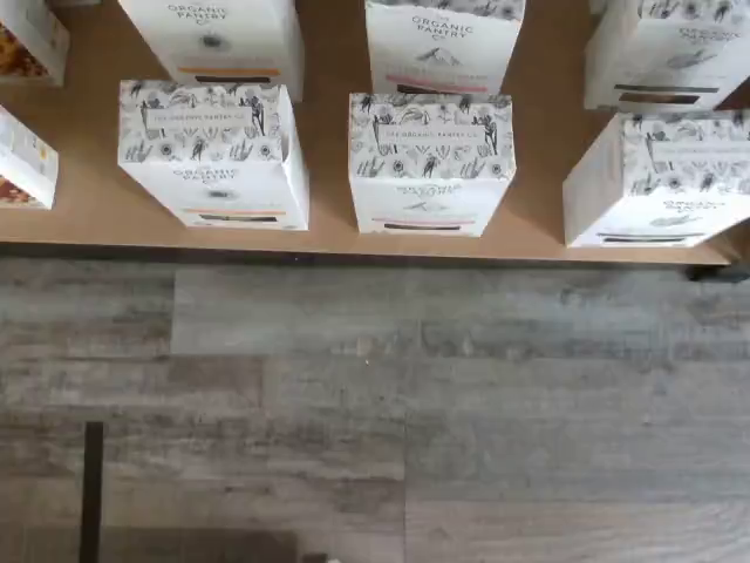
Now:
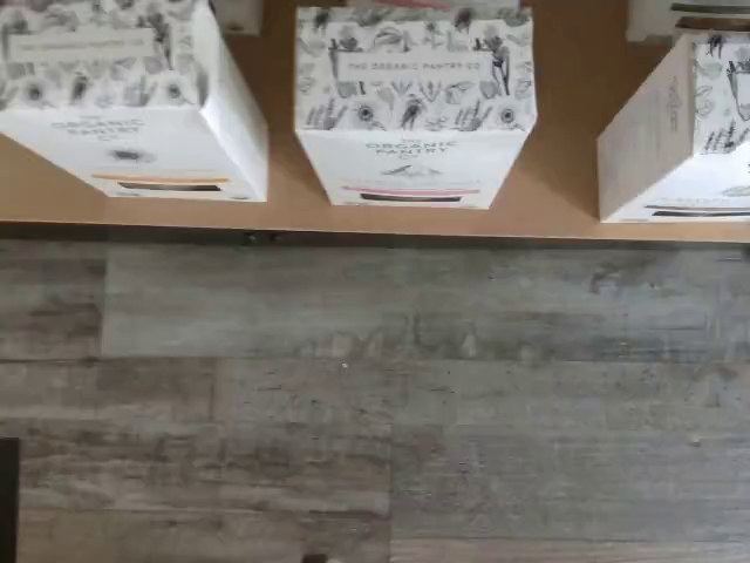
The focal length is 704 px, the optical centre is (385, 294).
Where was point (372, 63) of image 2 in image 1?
[402, 132]
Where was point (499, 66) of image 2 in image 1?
[490, 135]
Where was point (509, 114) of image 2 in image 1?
[497, 167]
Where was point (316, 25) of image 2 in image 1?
[363, 105]
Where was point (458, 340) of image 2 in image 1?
[457, 342]
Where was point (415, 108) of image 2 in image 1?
[432, 163]
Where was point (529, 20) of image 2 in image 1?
[509, 104]
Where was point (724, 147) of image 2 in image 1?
[644, 191]
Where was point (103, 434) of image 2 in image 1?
[172, 418]
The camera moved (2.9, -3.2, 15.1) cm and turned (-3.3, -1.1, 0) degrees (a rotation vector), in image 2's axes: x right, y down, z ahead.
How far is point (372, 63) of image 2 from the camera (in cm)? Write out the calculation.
Same point in image 1: (402, 132)
Lens distortion: small
Without the rotation = (402, 132) rotated by (3.3, 1.1, 0) degrees = (416, 89)
Shift in x = 416 − 372 = 44 px
Pixels from centre = 416 − 385 = 31 px
Depth = (focal length × move right − pixels from centre × move ahead) ÷ shift = (704 × 2.9 − 31 × 15.1) ÷ 44 = (2041.6 − 468.1) ÷ 44 = 1573.5 ÷ 44 = 35.8 cm
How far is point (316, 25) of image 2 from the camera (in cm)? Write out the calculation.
Same point in image 1: (363, 105)
Lens distortion: small
Without the rotation = (363, 105) rotated by (3.3, 1.1, 0) degrees = (376, 61)
Shift in x = 376 − 316 = 60 px
Pixels from centre = 376 − 385 = -9 px
Depth = (focal length × move right − pixels from centre × move ahead) ÷ shift = (704 × 2.9 − (-9) × 15.1) ÷ 60 = (2041.6 − (-135.9)) ÷ 60 = 2177.5 ÷ 60 = 36.3 cm
